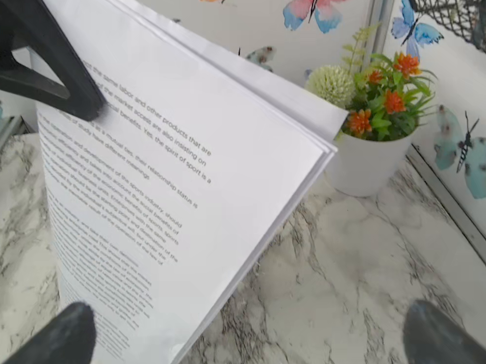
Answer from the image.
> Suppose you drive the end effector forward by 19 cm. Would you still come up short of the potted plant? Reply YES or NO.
YES
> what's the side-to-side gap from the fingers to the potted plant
17.0 cm to the right
